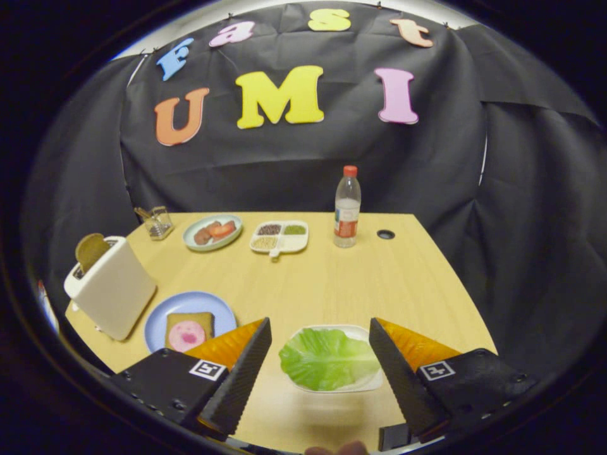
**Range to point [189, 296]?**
About 36.3 cm.

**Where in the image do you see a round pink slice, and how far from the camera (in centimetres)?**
[186, 335], 26.2 cm

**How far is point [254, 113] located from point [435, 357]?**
About 91.5 cm.

